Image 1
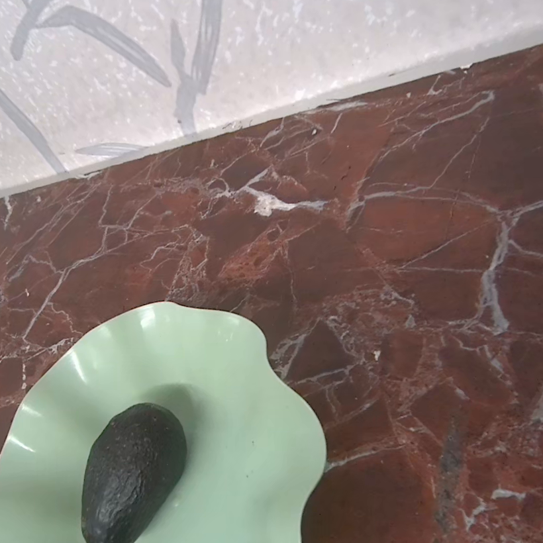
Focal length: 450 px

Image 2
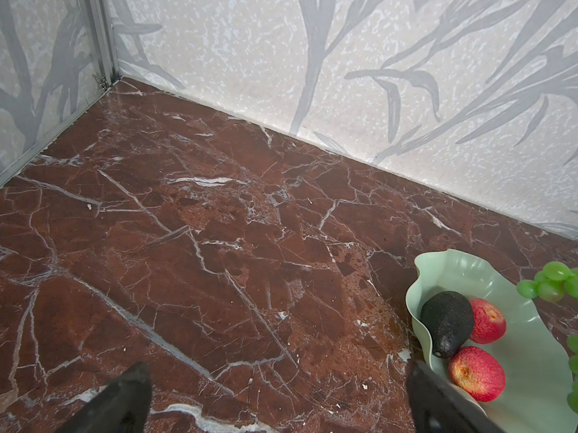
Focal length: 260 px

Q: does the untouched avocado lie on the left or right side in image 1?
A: left
